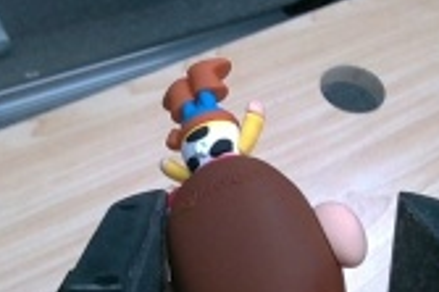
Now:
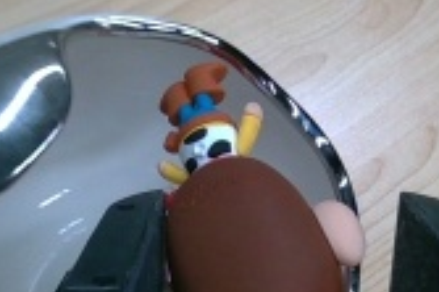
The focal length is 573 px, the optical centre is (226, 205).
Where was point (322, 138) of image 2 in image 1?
out of view
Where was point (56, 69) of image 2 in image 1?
out of view
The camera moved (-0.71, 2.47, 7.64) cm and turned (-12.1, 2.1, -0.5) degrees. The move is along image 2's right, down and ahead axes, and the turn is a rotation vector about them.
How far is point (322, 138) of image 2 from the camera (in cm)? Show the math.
In image 1: out of view, so can't triangulate
Estimated depth ≈ 15.2 cm
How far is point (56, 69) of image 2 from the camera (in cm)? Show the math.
In image 1: out of view, so can't triangulate
Estimated depth ≈ 11.8 cm
